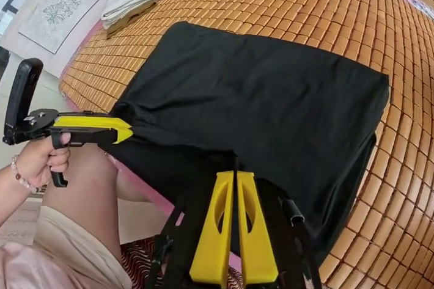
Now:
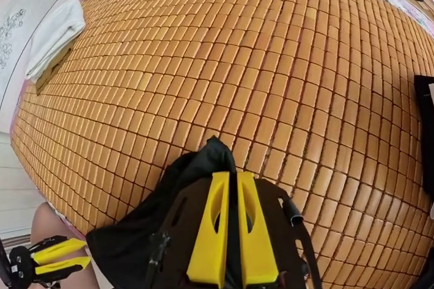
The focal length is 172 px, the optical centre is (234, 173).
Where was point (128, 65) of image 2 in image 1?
[217, 25]
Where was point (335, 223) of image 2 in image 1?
[408, 178]
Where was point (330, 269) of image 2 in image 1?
[403, 229]
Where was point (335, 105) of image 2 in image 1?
[400, 85]
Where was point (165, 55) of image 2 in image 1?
[258, 22]
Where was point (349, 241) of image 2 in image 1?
[418, 200]
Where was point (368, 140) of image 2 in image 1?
[425, 117]
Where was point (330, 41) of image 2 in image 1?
[392, 43]
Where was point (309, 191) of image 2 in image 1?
[388, 143]
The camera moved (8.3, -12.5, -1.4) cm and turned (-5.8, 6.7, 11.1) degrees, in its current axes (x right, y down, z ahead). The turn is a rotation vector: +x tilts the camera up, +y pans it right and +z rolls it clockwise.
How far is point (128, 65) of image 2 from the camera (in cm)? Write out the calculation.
In image 1: (217, 25)
Lens distortion: too large to triangulate
Estimated depth ≈ 26.4 cm
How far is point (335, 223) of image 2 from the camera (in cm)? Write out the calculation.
In image 1: (408, 178)
Lens distortion: too large to triangulate
Estimated depth ≈ 20.8 cm
